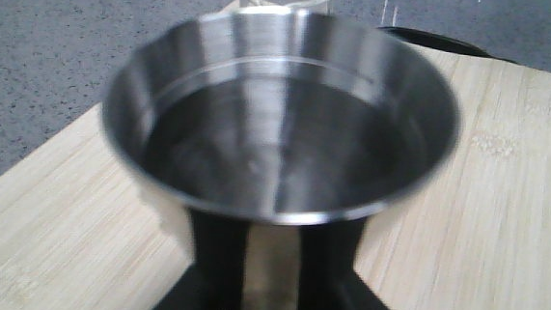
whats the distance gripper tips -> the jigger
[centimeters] about 4.4 centimeters
